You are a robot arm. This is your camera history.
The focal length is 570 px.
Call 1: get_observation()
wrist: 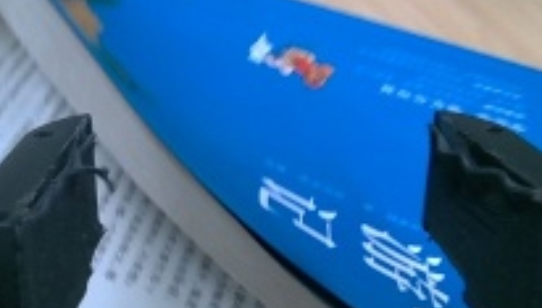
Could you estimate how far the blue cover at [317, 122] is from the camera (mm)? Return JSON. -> {"answer_mm": 210}
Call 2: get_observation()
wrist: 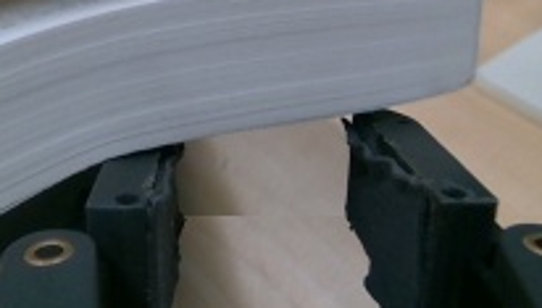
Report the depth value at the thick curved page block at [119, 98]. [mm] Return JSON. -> {"answer_mm": 80}
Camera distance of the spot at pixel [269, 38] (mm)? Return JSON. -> {"answer_mm": 84}
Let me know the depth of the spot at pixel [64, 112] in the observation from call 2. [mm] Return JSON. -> {"answer_mm": 79}
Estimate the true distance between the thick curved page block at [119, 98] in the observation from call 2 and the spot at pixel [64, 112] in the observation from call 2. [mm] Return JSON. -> {"answer_mm": 8}
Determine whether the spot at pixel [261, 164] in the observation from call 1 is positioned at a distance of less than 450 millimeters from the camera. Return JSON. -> {"answer": true}
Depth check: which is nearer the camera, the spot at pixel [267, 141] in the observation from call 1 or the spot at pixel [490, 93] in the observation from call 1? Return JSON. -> {"answer": "spot at pixel [267, 141] in the observation from call 1"}
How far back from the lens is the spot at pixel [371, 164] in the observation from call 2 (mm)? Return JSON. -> {"answer_mm": 90}
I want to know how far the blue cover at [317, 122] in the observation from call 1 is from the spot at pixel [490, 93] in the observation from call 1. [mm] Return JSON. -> {"answer_mm": 79}
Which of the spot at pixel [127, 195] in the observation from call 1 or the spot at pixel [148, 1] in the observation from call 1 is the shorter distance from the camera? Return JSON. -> {"answer": "spot at pixel [127, 195] in the observation from call 1"}
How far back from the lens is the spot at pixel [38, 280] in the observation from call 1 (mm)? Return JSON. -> {"answer_mm": 69}
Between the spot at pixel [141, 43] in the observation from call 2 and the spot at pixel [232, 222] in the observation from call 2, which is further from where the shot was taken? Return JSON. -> {"answer": "spot at pixel [232, 222] in the observation from call 2"}
